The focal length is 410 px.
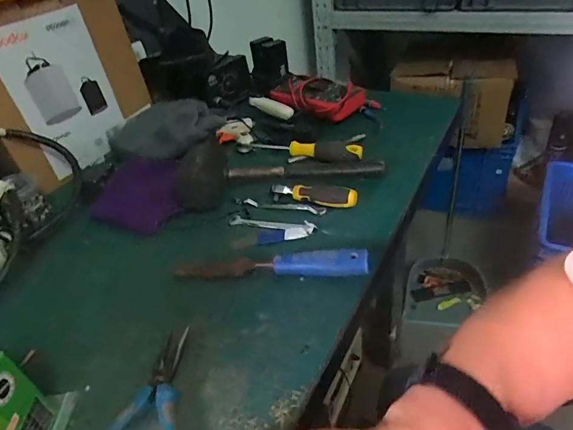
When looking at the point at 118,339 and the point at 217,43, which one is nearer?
the point at 118,339

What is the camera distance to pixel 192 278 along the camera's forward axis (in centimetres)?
47.0

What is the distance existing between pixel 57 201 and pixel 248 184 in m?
0.305

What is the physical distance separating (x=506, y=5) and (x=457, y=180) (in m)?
0.618

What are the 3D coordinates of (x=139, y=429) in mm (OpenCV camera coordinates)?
(-125, 182, 346)

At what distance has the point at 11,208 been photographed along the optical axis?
21.98 inches

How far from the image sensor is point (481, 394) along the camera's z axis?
0.881 ft

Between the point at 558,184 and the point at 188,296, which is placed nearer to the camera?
the point at 188,296

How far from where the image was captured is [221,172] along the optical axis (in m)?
0.589

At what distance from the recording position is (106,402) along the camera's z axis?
0.376m

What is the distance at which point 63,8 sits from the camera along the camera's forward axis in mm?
613

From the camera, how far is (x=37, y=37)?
0.596 meters

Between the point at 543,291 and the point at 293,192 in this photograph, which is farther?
the point at 293,192

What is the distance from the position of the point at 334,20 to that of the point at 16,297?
152.2cm

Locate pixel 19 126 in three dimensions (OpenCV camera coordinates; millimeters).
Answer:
(-404, -133, 616)

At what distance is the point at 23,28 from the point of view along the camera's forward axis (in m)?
0.579

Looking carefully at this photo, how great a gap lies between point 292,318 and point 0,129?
51.6cm

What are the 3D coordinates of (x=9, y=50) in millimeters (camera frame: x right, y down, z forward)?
(-389, -231, 572)

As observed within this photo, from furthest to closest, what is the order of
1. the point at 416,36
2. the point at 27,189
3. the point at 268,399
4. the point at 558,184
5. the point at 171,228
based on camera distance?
the point at 416,36 → the point at 558,184 → the point at 27,189 → the point at 171,228 → the point at 268,399

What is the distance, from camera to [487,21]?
139.8cm

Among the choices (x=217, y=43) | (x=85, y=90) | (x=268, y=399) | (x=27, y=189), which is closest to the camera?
(x=268, y=399)

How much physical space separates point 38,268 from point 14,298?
4.5 centimetres

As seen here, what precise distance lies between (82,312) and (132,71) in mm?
470
